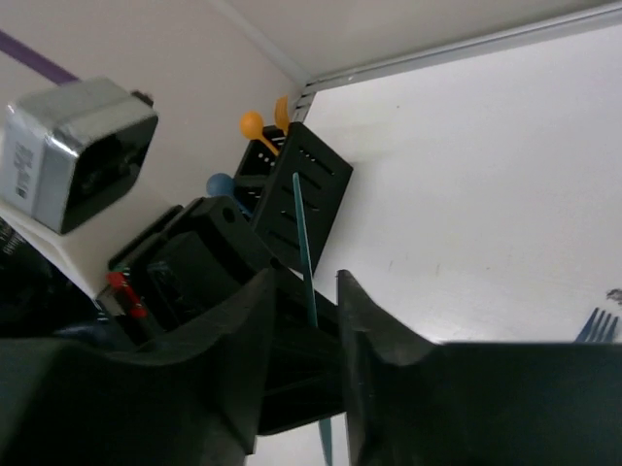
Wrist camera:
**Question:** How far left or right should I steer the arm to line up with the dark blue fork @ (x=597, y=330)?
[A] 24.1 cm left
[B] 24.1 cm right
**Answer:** [B] 24.1 cm right

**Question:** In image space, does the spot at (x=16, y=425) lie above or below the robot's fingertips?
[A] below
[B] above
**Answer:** [A] below

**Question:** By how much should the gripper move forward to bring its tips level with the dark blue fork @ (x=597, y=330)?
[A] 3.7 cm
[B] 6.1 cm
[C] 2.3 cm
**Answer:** [B] 6.1 cm

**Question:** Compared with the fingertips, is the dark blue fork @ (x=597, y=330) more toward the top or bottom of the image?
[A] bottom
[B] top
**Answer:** [A] bottom

